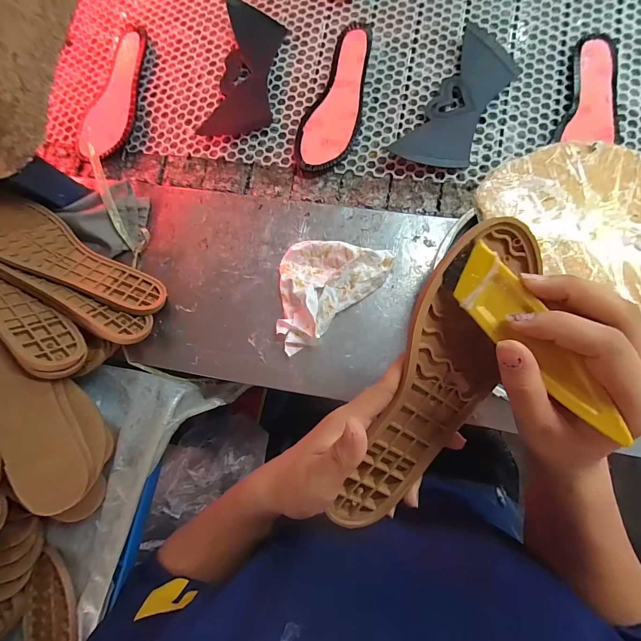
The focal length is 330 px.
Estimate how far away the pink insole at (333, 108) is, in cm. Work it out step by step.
Edges: (370, 27), (304, 172)
Physical size ≈ 22.2 cm
Size in the image = √((370 − 304)² + (172 − 27)²) = 159 px
Distance from the camera = focal length × physical size / size in the image = 330 × 22.2 / 159 = 46.1 cm
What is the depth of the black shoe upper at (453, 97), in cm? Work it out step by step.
Edges: (493, 35), (411, 162)
Physical size ≈ 20.1 cm
Size in the image = √((493 − 411)² + (162 − 35)²) = 151 px
Distance from the camera = focal length × physical size / size in the image = 330 × 20.1 / 151 = 43.9 cm
